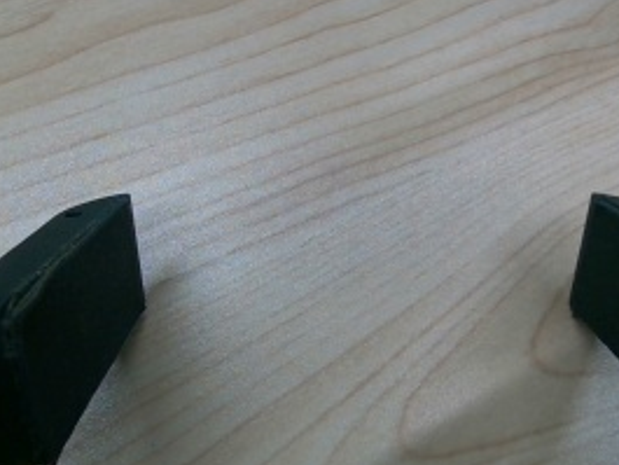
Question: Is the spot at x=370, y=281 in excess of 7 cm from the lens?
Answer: Yes.

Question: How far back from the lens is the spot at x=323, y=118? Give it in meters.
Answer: 0.151 m.

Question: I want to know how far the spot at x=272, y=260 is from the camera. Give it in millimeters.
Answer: 133 mm.

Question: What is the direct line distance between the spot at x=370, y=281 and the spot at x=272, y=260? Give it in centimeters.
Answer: 2.6 cm.

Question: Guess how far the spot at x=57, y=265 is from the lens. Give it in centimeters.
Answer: 7.5 cm.

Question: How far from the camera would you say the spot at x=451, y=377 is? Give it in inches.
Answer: 4.7 in.

